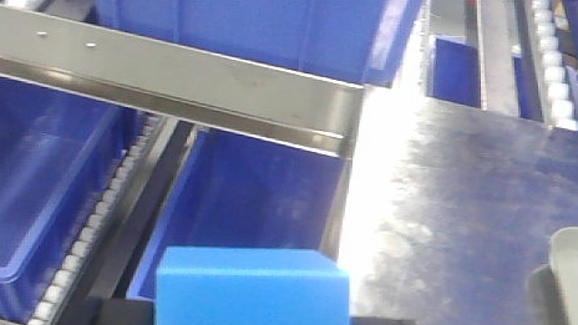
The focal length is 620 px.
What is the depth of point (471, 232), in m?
0.46
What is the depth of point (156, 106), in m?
0.70
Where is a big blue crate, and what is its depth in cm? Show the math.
Position in the image: (324, 11)
Edges: (99, 16), (415, 16)
Size in pixels = 415 - 99 = 316 px
Real size: about 32.2 cm
Depth = focal length * real size / size in pixels = 620 * 32.2 / 316 = 63.2 cm
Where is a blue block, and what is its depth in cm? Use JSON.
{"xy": [249, 321], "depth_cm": 10.3}
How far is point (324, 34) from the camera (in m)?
0.61
